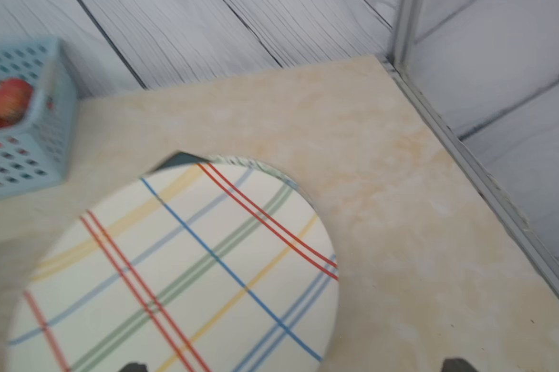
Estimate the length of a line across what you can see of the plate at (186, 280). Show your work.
Physical size ~ 24.9 cm
Edge pixels: (20, 301), (335, 314)
Size in the image = sqrt((335 - 20)**2 + (314 - 301)**2) = 315 px
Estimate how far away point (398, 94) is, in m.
0.444
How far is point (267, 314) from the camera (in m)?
0.259
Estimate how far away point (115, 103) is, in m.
0.451
